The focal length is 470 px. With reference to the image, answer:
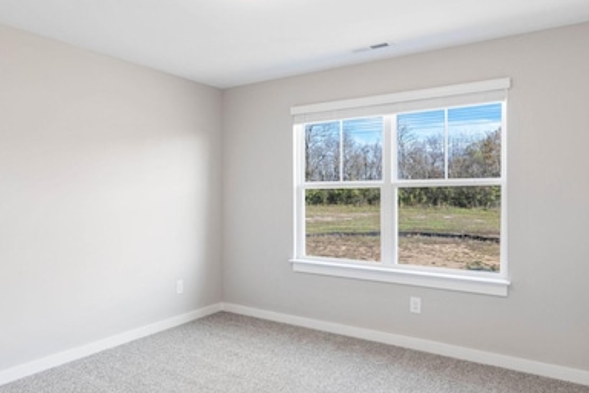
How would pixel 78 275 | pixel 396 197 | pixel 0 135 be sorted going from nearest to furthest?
pixel 0 135 < pixel 78 275 < pixel 396 197

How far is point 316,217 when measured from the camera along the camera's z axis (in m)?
4.51

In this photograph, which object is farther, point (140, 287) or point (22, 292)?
point (140, 287)

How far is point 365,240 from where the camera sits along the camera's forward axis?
4238 millimetres

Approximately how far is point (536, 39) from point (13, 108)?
3.55 metres

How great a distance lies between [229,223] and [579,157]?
2.99m

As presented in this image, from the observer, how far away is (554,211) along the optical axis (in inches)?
133

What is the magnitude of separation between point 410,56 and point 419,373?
2.39m

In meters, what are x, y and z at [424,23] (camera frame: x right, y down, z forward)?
(0.82, -1.12, 3.20)

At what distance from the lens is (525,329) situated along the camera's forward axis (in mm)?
3476

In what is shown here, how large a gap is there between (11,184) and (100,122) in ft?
2.86

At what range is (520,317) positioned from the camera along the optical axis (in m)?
3.49

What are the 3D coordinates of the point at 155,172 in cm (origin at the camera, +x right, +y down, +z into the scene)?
(-124, -21, 407)

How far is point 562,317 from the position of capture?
11.0 feet

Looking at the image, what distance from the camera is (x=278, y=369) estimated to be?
10.9ft

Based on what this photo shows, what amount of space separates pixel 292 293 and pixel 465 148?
1.96m

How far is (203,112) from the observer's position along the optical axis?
15.2 ft

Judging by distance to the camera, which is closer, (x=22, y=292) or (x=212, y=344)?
(x=22, y=292)

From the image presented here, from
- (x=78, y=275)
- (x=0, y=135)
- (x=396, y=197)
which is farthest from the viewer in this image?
(x=396, y=197)

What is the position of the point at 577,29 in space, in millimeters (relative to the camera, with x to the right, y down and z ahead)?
(1807, -1077, 3306)

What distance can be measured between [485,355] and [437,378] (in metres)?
0.54

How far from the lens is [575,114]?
130 inches

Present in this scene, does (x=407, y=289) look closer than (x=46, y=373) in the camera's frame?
No
